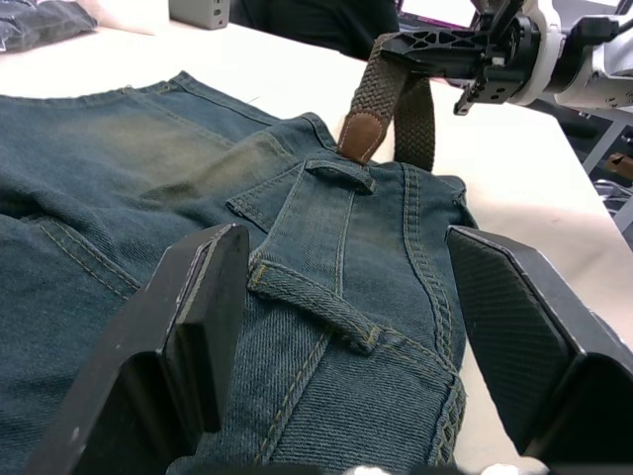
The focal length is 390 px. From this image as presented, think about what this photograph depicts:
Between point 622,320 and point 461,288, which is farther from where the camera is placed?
point 622,320

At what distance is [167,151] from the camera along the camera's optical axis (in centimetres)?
28.1

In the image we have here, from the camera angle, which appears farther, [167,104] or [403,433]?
[167,104]

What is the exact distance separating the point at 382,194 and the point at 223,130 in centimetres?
14.9

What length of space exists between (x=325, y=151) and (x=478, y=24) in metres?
0.147

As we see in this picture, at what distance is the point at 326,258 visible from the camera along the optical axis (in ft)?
0.693

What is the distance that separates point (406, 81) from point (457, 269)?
23.1cm

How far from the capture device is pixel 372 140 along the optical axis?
29.3cm

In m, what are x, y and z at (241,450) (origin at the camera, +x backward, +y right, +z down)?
(-0.125, -0.023, 0.070)

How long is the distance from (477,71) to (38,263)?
283 millimetres

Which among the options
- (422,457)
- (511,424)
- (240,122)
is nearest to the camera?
(511,424)

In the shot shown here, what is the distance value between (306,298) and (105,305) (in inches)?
3.39

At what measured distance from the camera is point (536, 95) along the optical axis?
0.255 metres

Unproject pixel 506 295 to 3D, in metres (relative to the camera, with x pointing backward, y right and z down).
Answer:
(-0.071, 0.036, 0.011)

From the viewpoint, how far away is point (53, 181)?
0.725 feet

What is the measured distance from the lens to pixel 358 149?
0.977 ft

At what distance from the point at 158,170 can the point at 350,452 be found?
208 mm

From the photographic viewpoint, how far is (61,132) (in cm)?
27.5

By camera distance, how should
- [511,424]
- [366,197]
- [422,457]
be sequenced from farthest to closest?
[366,197], [422,457], [511,424]

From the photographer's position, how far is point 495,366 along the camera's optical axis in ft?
0.243

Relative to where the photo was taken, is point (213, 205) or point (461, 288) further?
point (213, 205)

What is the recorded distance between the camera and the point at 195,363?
6.2 centimetres

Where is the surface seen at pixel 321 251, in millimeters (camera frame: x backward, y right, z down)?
(-215, 5, 9)
